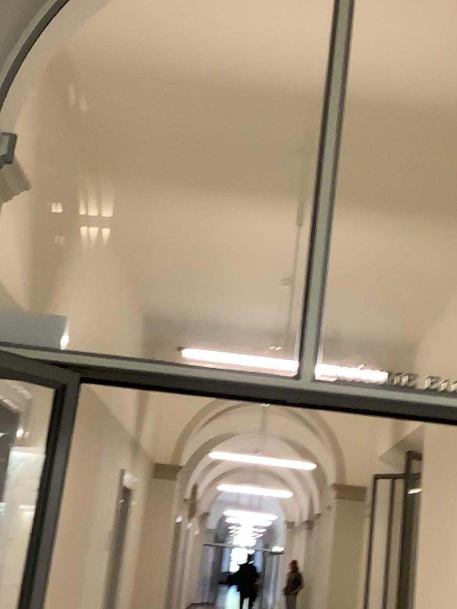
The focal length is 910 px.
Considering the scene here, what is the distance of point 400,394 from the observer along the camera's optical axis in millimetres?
3257

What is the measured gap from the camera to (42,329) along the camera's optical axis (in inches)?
135

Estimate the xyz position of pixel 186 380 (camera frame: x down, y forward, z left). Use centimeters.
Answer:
(27, 316, 14)

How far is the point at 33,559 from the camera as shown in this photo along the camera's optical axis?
2.91 m

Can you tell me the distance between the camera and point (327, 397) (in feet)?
10.7

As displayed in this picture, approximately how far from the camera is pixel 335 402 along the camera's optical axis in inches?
128

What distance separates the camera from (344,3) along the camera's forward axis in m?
3.66

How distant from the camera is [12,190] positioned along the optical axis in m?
3.80

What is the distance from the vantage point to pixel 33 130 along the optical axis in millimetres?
3831

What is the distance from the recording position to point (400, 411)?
3266 millimetres
